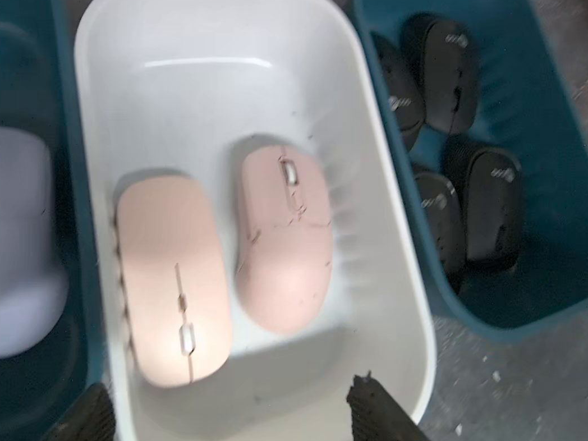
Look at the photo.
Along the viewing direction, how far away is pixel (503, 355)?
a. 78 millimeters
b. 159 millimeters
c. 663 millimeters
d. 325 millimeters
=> d. 325 millimeters
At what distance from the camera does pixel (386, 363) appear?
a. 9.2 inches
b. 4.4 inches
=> a. 9.2 inches
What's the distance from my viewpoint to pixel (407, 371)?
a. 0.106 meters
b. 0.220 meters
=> b. 0.220 meters
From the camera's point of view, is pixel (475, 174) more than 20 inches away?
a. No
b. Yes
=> a. No
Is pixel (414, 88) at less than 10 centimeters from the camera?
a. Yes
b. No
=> b. No
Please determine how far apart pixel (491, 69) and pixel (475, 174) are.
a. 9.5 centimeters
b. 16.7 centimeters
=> a. 9.5 centimeters
